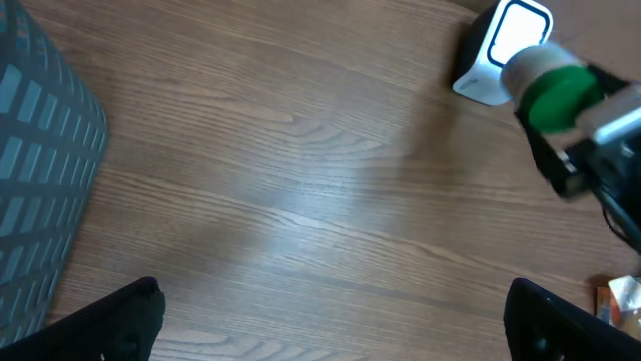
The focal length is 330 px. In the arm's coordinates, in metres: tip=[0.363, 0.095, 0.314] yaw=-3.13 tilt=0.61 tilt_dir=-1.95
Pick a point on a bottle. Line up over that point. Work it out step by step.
Bottle: pixel (546, 85)
Where the gripper would land: (255, 233)
Error right in the image ≈ 0.249 m
Error up in the image ≈ 0.144 m
Image right, in the arm's axes = (cos(yaw), sin(yaw)) = (cos(-3.13), sin(-3.13)) = (-1.000, -0.012)
Image up, in the arm's axes = (-sin(yaw), cos(yaw)) = (0.012, -1.000)
Move = error right × image right + error up × image up = 0.249 × (-1.000, -0.012) + 0.144 × (0.012, -1.000) = (-0.247, -0.147) m
Target = tip + move = (0.363, 0.095) + (-0.247, -0.147) = (0.116, -0.052) m
Distance to move = √((-0.247)² + (-0.147)²) = 0.287 m
Already lined up (within 0.02 m)? 0.287 ≥ 0.02, so no
